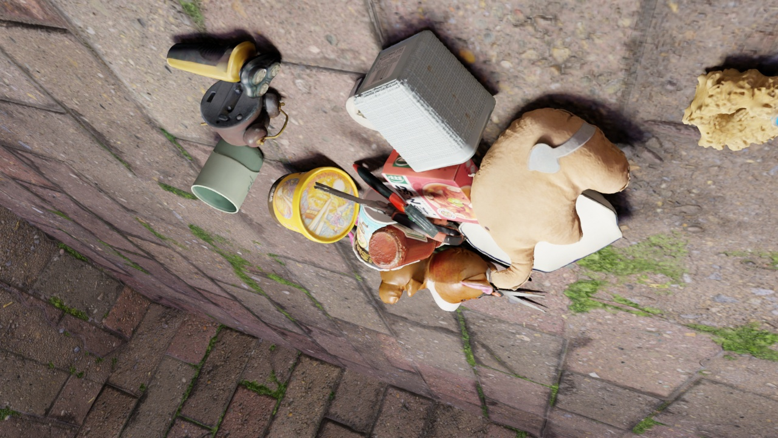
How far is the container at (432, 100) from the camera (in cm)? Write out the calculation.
Edge pixels: (378, 54), (473, 155)
Actual size across the line of sight ≈ 14.3 cm
Size in pixels = √((473 − 378)² + (155 − 54)²) = 139 px
Focal length ≈ 560 px
Depth = focal length × actual size ÷ size in pixels = 560 × 14.3 ÷ 139 = 57.6 cm
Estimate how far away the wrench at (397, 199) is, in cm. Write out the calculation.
Edge pixels: (354, 164), (437, 234)
Actual size across the line of sight ≈ 14.3 cm
Size in pixels = √((437 − 354)² + (234 − 164)²) = 109 px
Depth = focal length × actual size ÷ size in pixels = 560 × 14.3 ÷ 109 = 73.5 cm
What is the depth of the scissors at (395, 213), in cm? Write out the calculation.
Edge pixels: (318, 183), (459, 244)
Actual size across the line of sight ≈ 21.3 cm
Size in pixels = √((459 − 318)² + (244 − 183)²) = 154 px
Depth = focal length × actual size ÷ size in pixels = 560 × 21.3 ÷ 154 = 77.5 cm
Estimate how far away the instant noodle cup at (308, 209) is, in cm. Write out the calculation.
Edge pixels: (268, 205), (359, 205)
Actual size across the line of sight ≈ 14.7 cm
Size in pixels = 359 − 268 = 91 px
Depth = focal length × actual size ÷ size in pixels = 560 × 14.7 ÷ 91 = 90.5 cm
